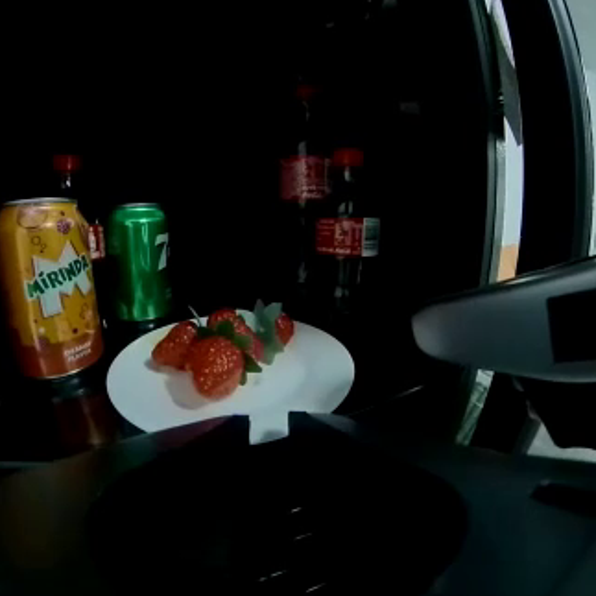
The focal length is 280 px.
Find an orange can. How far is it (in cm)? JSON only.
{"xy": [45, 286], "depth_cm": 12.9}
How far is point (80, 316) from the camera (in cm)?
14.8
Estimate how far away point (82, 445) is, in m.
0.11
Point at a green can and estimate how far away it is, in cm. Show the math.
Position in the image: (139, 262)
Opposite edges: (113, 267), (166, 263)
Span in the image = √((166 − 113)² + (267 − 263)²) = 53 px
True span ≈ 4.7 cm
Depth = focal length × true span / span in the image = 280 × 4.7 / 53 = 24.8 cm
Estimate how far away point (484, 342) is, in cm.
7.9
